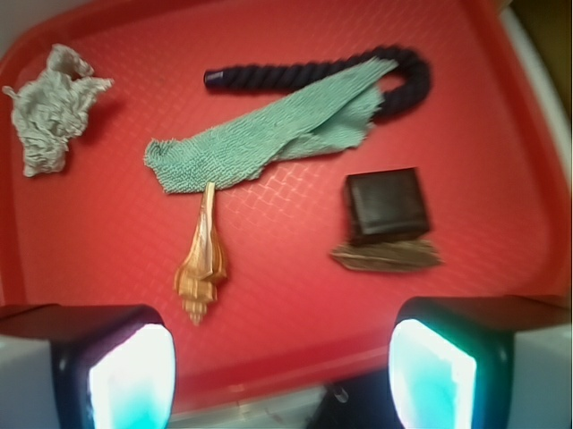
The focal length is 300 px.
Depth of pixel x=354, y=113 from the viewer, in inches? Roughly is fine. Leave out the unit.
8

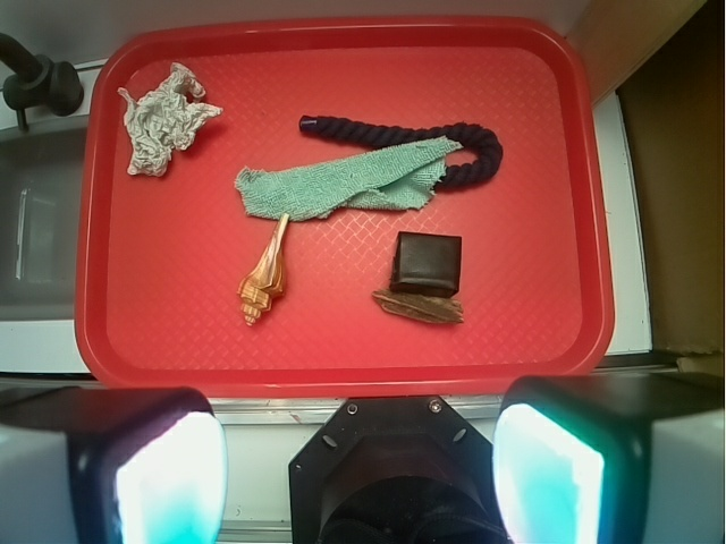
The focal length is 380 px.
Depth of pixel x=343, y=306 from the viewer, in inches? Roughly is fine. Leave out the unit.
11

